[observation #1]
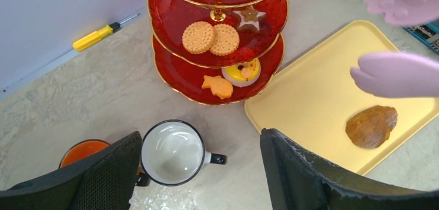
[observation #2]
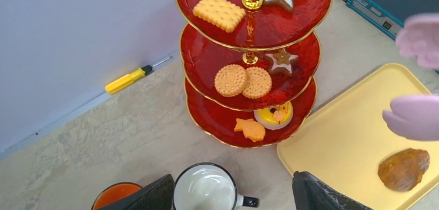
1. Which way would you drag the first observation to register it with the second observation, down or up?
Down.
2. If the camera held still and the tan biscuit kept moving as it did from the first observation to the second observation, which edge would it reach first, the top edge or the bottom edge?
The bottom edge.
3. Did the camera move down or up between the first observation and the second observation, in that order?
Up.
